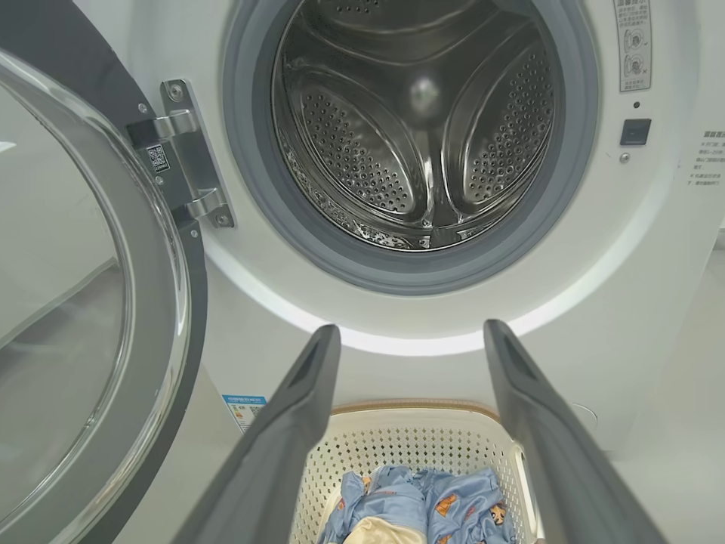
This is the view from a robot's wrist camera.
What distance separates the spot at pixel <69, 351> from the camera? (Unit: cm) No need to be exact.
26

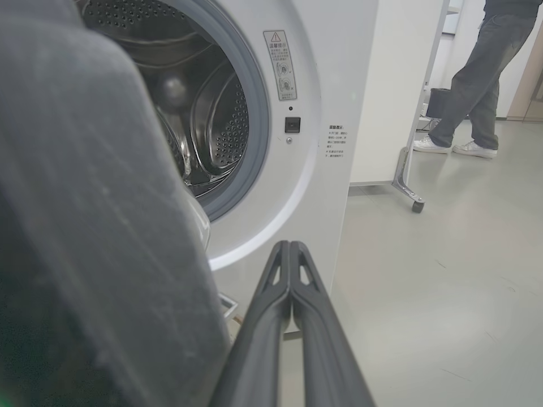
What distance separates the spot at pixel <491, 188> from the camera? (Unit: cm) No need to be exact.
143

